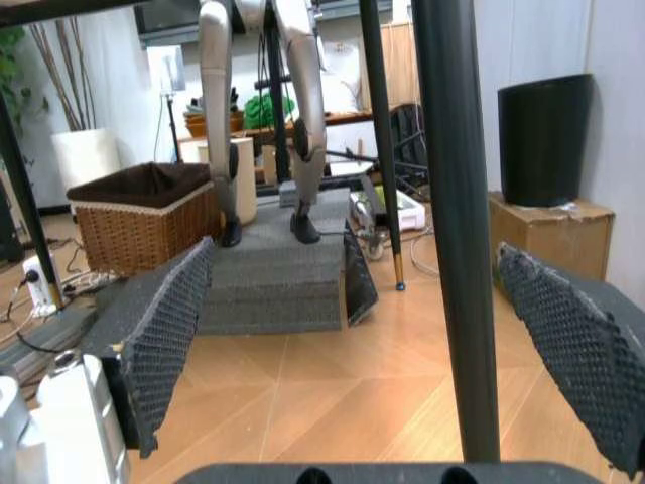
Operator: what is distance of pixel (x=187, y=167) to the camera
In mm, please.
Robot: 1290 mm
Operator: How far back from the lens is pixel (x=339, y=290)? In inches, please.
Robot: 34.6 in
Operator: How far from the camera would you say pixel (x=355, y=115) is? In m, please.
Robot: 2.137 m
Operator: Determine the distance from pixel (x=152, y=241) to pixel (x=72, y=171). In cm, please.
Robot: 182.0 cm
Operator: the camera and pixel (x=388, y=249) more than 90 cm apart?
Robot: yes
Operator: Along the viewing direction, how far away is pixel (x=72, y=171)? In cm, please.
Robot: 224.4 cm
